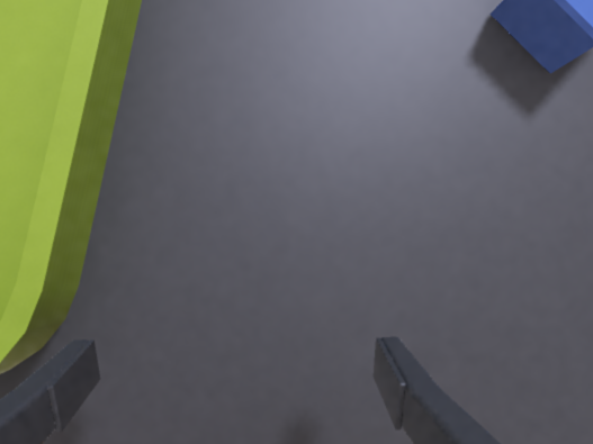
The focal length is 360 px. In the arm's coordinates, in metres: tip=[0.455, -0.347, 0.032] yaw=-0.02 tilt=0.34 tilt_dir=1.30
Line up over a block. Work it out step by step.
Block: at (564, 12)
Spot straight below the gripper: (237, 335)
Gap right in the picture: about 0.102 m
Gap up in the picture: about 0.101 m
Picture right, in the arm's axes = (cos(yaw), sin(yaw)) = (cos(-0.02), sin(-0.02)) = (1.000, -0.020)
Picture up, in the arm's axes = (-sin(yaw), cos(yaw)) = (0.020, 1.000)
Move = gap right * picture right + gap up * picture up = 0.102 * (1.000, -0.020) + 0.101 * (0.020, 1.000) = (0.104, 0.099) m
Target = tip + move = (0.455, -0.347) + (0.104, 0.099) = (0.559, -0.248) m
Length of the move = sqrt(0.104^2 + 0.099^2) = 0.144 m
Lined up to begin with (within 0.02 m)? 0.144 >= 0.02, so no
